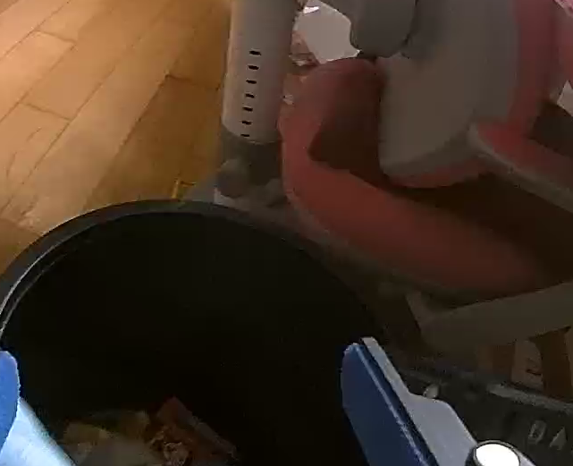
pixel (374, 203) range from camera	561 mm
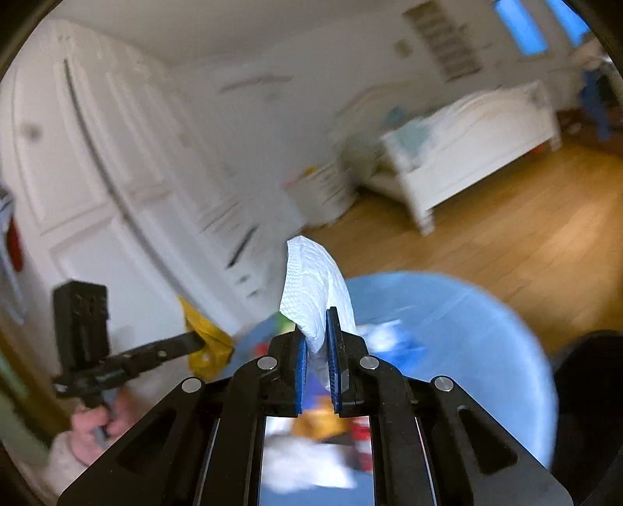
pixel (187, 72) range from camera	1866 mm
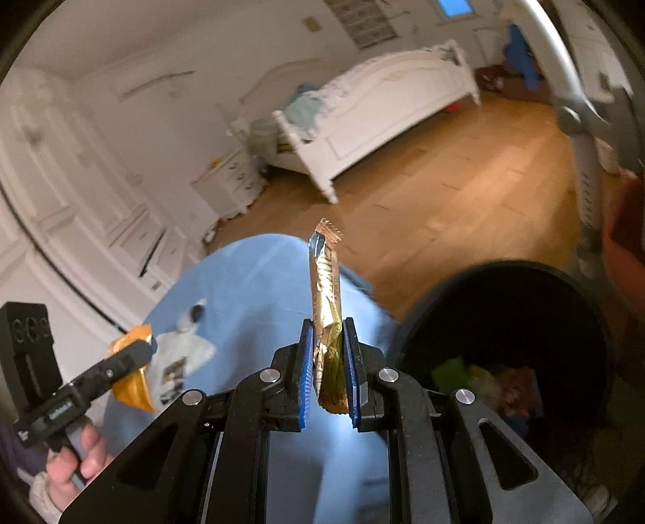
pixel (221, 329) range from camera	294 mm
